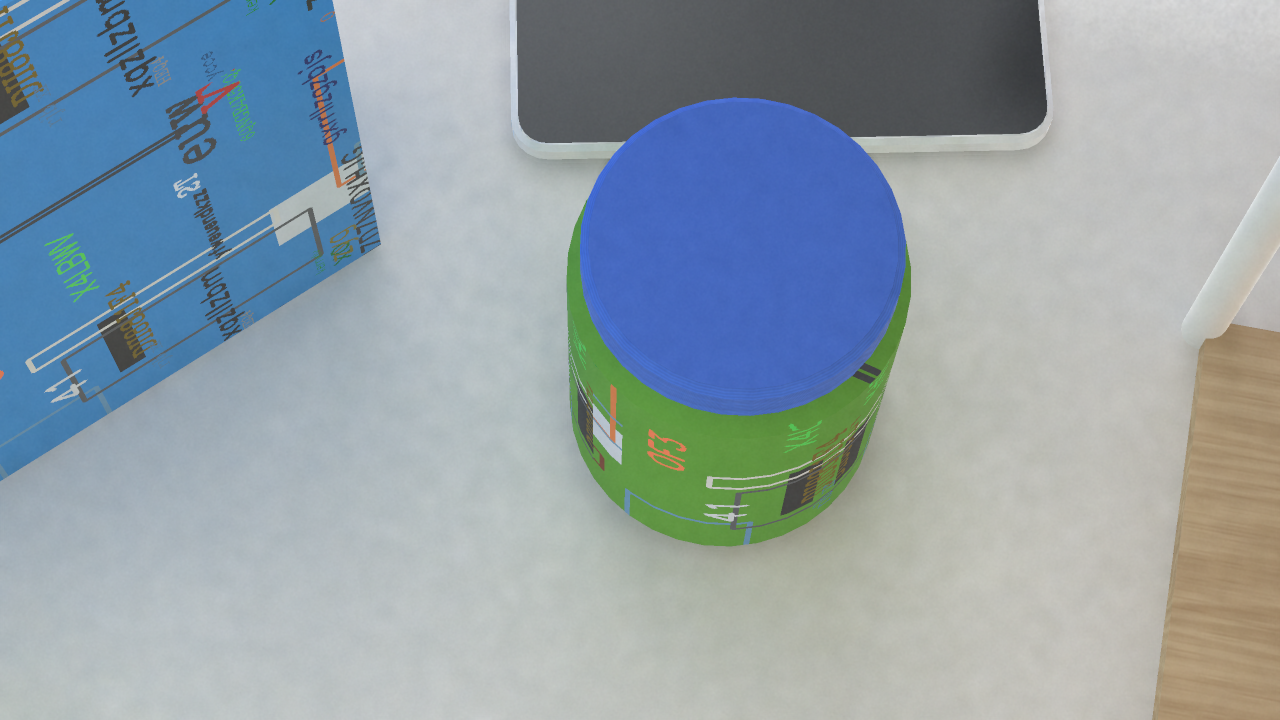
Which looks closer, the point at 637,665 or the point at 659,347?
the point at 659,347

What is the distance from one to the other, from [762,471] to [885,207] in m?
0.073

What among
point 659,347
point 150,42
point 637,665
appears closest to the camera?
point 150,42

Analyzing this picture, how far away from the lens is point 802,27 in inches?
29.50

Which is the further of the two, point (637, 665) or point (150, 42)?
point (637, 665)

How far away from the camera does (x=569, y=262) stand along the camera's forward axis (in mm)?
628

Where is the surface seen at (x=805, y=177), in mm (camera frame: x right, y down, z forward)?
(38, -42, 615)

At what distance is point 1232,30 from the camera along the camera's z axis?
0.760m

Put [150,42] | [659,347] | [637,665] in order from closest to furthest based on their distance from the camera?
[150,42] → [659,347] → [637,665]

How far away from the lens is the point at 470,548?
705 mm

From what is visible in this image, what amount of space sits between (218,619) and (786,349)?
7.33 inches

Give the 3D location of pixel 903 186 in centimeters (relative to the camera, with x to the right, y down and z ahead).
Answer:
(7.3, -4.8, 74.2)

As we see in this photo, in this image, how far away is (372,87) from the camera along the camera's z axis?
750mm

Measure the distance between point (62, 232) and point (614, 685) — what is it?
0.188m

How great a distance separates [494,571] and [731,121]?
15.1cm

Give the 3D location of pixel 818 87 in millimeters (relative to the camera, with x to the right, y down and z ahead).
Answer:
(50, -76, 743)

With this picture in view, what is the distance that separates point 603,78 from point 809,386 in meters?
0.173

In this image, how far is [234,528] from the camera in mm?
706

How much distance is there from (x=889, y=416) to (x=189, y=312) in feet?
0.617

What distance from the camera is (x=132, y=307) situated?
66.8cm

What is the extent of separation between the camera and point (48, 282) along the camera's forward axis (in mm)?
628

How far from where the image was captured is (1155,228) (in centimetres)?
73.9

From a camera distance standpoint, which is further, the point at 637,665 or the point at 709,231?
the point at 637,665
